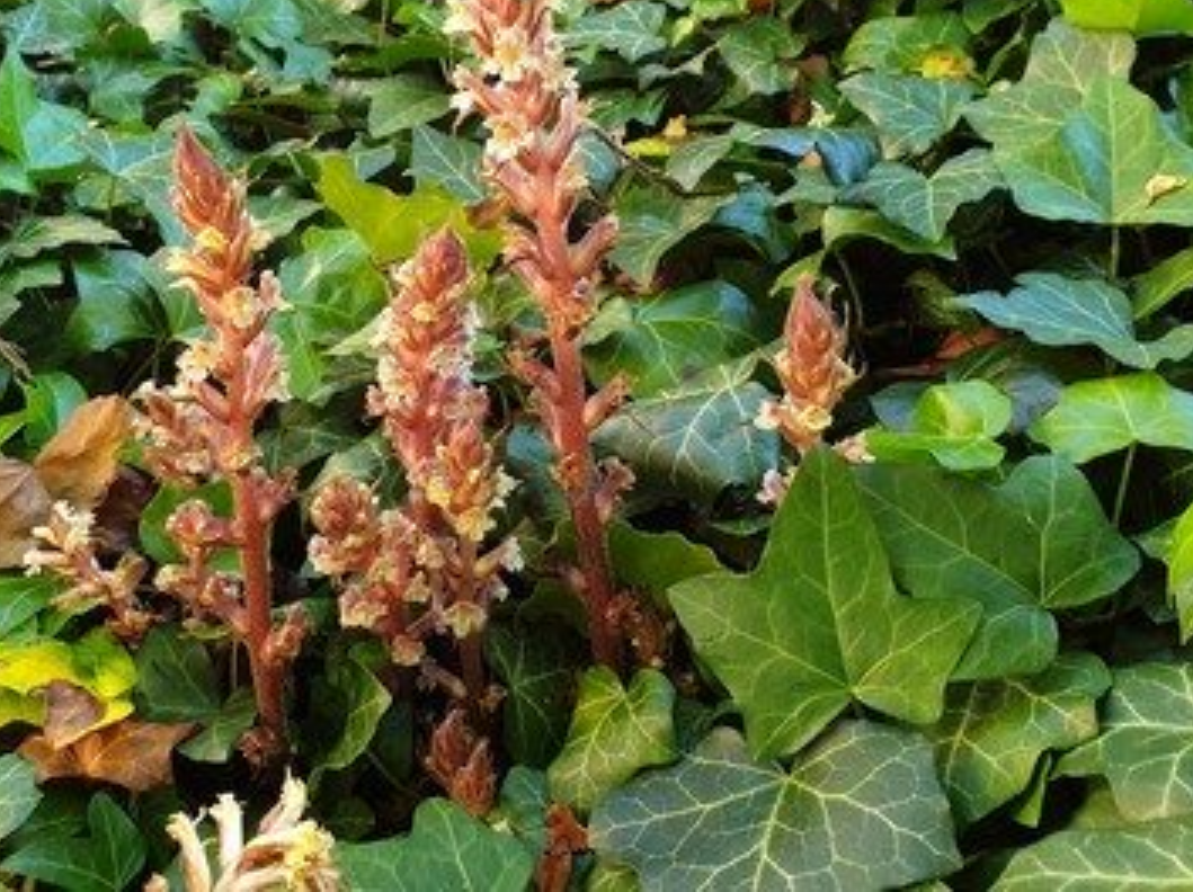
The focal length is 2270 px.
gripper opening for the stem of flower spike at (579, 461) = 0.9 centimetres
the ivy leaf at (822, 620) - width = 6.9 centimetres
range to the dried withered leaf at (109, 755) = 63.4 centimetres
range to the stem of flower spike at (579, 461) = 60.7 centimetres
